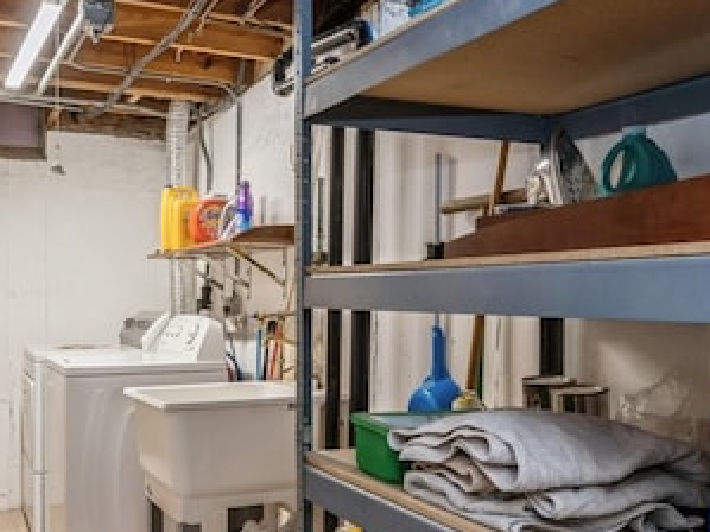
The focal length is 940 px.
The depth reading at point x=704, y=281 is 76.7 cm.
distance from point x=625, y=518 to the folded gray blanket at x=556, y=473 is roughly 8.4 cm
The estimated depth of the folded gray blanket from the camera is 98.5 cm.
